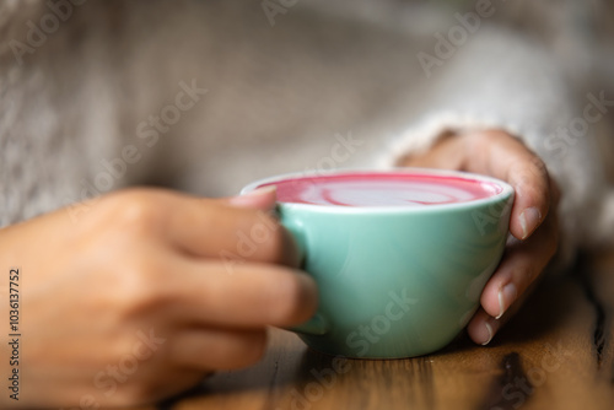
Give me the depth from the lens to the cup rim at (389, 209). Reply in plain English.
It's 36.7 centimeters away.
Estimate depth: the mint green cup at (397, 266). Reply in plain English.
Around 37.2 centimeters.
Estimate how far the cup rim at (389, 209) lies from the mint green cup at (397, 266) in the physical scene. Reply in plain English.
About 2.3 centimeters, straight-line.
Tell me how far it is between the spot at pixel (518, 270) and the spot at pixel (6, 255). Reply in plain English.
About 20.6 centimeters.
